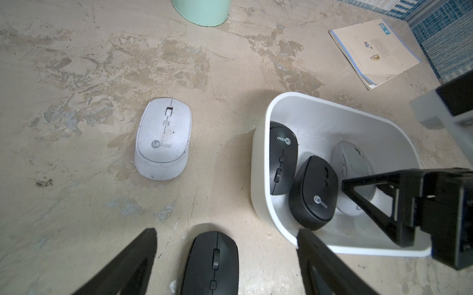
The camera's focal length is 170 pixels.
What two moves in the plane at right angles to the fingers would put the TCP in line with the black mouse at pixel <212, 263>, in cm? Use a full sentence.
The move is 1.6 centimeters to the left and 8.5 centimeters down.

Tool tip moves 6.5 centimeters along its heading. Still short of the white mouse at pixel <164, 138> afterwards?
yes

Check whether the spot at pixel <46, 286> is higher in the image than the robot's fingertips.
No.

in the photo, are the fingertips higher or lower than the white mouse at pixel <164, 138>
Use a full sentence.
The fingertips are lower in the photo.

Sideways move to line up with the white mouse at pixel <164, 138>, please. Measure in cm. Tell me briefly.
Best guess: 7.0 centimeters to the left.

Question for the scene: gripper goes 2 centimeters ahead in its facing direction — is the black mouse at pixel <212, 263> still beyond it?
yes

